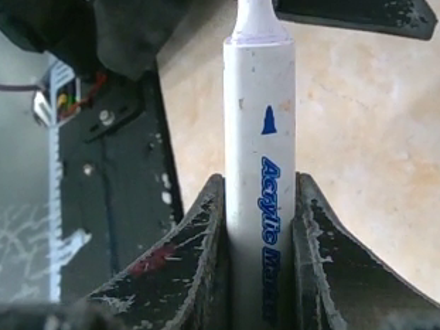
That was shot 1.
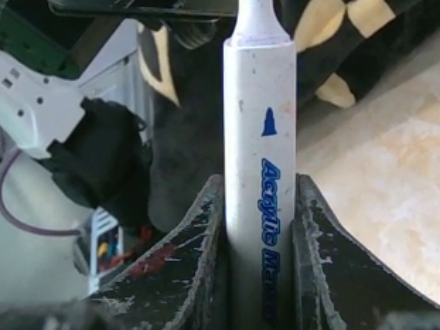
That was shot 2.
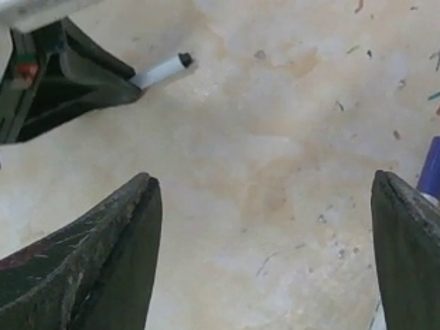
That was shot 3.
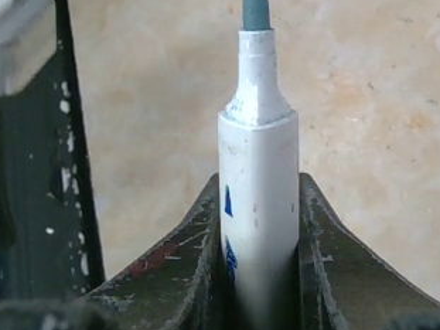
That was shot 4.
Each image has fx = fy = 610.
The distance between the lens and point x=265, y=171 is 9.2 centimeters.
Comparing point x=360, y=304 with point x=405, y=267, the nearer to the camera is point x=360, y=304.
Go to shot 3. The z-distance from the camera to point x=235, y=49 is 36.3 centimeters.
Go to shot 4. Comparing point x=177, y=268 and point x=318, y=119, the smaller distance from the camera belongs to point x=177, y=268.
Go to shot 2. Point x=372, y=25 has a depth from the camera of 50.7 centimeters.
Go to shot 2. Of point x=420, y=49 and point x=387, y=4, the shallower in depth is point x=387, y=4.
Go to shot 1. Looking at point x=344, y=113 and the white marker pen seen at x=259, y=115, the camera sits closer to the white marker pen seen at x=259, y=115.
